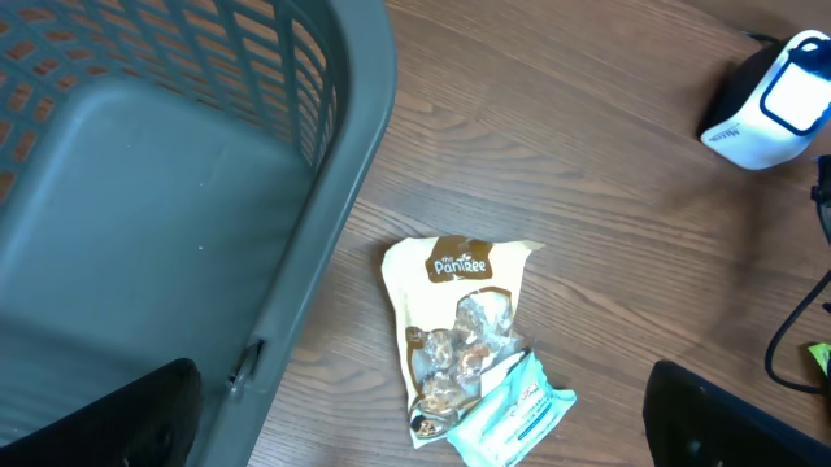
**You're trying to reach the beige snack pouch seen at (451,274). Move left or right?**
right

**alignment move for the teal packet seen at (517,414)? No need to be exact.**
right: 10 cm, down: 27 cm

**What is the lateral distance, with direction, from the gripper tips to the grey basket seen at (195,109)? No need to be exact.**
left: 21 cm

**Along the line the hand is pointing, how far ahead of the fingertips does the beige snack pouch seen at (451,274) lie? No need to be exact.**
27 cm

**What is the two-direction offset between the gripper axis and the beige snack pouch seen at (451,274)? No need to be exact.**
right: 3 cm, down: 14 cm

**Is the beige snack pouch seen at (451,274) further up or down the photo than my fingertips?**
up

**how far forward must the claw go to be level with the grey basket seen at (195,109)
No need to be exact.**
33 cm

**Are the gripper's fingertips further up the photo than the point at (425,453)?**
yes

